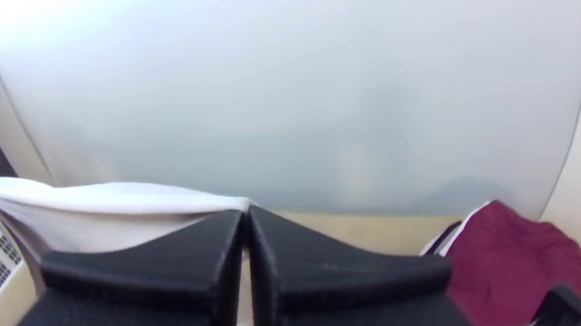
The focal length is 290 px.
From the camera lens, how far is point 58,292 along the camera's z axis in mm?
34

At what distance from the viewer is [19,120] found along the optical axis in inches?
31.49

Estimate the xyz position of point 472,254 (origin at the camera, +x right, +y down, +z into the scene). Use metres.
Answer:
(0.239, 0.122, 0.309)

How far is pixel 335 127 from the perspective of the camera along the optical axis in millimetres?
585

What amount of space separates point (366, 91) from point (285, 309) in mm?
529

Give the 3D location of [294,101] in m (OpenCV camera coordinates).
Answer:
(0.009, -0.120, 0.565)

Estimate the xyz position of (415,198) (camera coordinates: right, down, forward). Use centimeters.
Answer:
(30.8, 8.9, 66.3)

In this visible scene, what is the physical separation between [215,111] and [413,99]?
16.26 inches

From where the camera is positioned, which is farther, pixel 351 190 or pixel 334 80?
pixel 351 190

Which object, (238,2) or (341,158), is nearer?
(238,2)

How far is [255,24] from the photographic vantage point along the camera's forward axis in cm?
47.7

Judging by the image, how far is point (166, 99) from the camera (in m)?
0.609

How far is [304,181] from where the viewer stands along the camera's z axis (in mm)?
687

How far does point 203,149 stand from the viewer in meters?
0.683

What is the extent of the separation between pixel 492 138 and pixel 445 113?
14.8cm

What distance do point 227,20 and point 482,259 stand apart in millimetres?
560

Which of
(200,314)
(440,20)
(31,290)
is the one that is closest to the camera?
(200,314)

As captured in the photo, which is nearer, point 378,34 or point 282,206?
point 378,34

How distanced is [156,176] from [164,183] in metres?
0.034

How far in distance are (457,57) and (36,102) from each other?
122.3 centimetres

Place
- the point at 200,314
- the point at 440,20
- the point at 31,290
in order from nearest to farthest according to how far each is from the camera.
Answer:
the point at 200,314 → the point at 440,20 → the point at 31,290

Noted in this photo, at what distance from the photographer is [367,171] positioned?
64.0 centimetres

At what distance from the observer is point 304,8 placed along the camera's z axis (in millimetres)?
446
